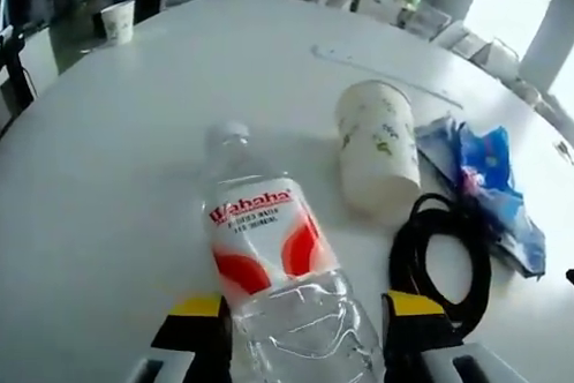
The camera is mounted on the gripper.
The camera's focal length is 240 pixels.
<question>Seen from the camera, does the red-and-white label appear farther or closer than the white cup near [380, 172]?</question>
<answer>closer</answer>
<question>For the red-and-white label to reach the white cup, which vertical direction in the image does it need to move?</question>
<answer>up</answer>
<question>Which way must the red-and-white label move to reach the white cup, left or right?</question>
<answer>right</answer>
